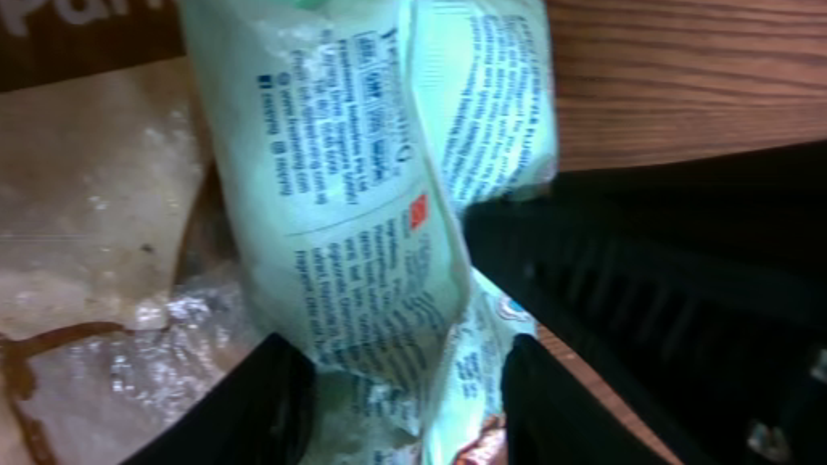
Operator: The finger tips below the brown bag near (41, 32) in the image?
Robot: yes
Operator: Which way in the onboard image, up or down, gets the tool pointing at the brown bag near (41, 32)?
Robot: up
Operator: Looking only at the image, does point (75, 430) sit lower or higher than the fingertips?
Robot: lower
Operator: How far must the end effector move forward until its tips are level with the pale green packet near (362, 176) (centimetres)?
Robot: 1.2
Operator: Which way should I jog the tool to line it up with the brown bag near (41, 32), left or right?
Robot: left
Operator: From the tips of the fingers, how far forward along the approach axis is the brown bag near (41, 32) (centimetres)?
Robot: 3.8
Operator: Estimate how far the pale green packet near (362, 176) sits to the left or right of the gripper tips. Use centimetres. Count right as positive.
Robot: -0.5
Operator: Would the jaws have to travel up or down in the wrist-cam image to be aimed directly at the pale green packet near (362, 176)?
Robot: up
